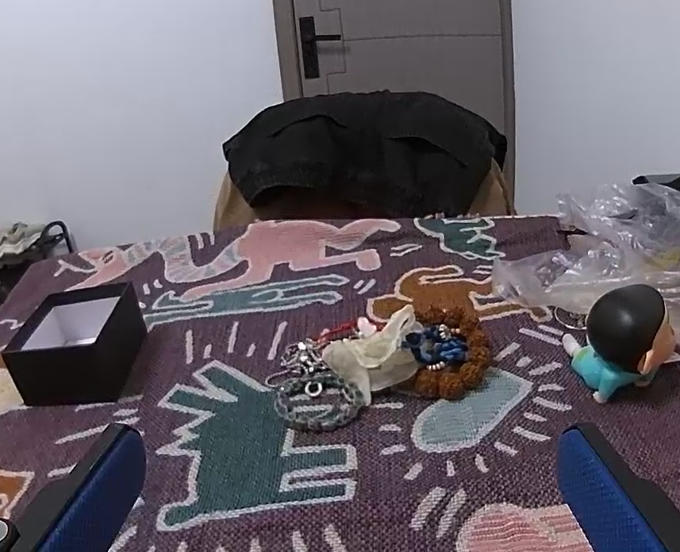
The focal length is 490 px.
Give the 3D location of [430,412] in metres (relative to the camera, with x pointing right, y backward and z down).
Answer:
(0.065, -0.340, 0.098)

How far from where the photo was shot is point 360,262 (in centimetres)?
58.6

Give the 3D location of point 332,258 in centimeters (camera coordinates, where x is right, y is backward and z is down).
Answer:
(-1.0, -60.4, -2.1)

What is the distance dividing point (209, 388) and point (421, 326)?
7.15 inches

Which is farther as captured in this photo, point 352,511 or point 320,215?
point 320,215

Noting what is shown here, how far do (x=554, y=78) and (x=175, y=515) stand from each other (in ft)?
5.171

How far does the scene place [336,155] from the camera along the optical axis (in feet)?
2.732

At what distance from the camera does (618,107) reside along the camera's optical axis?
1.050 metres

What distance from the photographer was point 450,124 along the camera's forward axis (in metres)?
0.824

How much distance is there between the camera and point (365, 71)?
171.2 cm

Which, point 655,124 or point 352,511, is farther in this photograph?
point 655,124

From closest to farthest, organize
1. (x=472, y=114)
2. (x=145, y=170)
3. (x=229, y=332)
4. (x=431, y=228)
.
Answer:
(x=229, y=332) → (x=431, y=228) → (x=472, y=114) → (x=145, y=170)

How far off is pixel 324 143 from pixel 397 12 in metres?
1.108

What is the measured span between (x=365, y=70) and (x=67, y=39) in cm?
120.1

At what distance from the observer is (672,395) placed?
0.308 metres

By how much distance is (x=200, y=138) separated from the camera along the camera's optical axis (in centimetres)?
178.9

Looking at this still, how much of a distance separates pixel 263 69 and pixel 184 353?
151.5 cm

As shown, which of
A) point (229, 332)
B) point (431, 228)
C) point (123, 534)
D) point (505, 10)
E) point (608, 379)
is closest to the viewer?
point (123, 534)

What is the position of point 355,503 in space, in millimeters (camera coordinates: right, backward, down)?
(9, -266, 133)

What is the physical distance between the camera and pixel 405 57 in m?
1.693

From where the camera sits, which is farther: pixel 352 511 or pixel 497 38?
pixel 497 38

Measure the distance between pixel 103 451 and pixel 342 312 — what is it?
1.294 feet

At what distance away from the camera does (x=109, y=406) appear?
1.227ft
